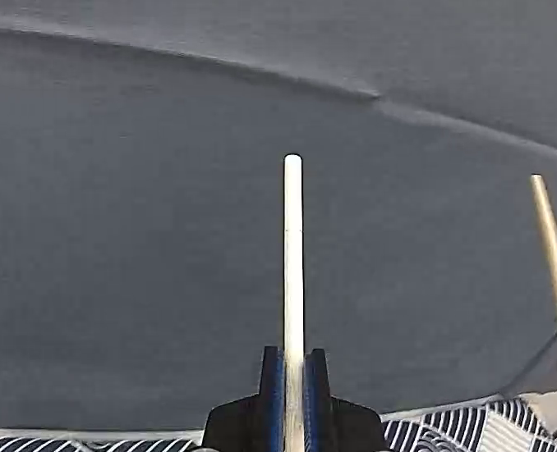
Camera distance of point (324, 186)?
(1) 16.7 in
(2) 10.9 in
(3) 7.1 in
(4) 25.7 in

(2) 10.9 in

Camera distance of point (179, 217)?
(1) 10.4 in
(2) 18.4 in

(1) 10.4 in

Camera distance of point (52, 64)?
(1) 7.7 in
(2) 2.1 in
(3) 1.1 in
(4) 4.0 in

(1) 7.7 in

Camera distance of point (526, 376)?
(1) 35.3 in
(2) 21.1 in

(2) 21.1 in

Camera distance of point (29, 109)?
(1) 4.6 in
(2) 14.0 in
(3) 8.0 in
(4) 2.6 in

(3) 8.0 in

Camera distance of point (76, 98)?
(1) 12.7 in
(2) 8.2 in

(2) 8.2 in

